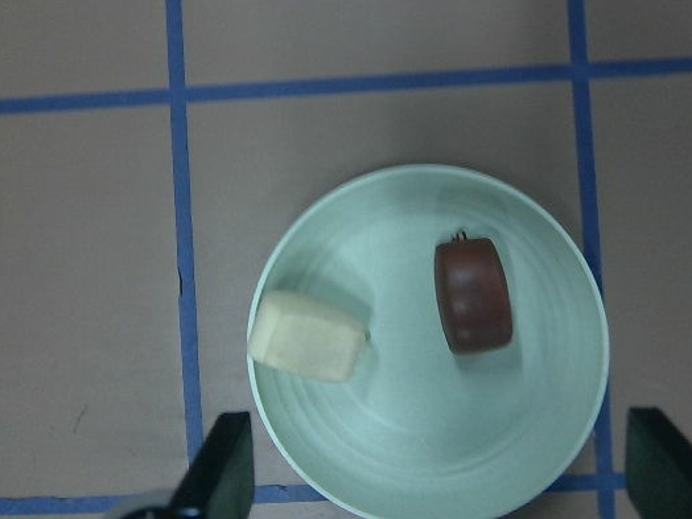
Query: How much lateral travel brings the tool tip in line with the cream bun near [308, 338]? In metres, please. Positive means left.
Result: 0.054
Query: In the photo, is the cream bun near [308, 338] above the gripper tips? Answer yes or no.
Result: yes
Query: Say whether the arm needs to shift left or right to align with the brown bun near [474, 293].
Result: right
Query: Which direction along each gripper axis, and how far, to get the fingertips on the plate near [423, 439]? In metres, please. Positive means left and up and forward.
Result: -0.008, -0.103, 0.192
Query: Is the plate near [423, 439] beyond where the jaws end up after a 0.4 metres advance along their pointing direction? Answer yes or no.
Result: no
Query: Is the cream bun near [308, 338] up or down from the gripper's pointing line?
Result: down
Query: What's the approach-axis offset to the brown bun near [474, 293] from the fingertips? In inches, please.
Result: 6.3
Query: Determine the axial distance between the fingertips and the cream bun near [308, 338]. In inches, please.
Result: 6.2
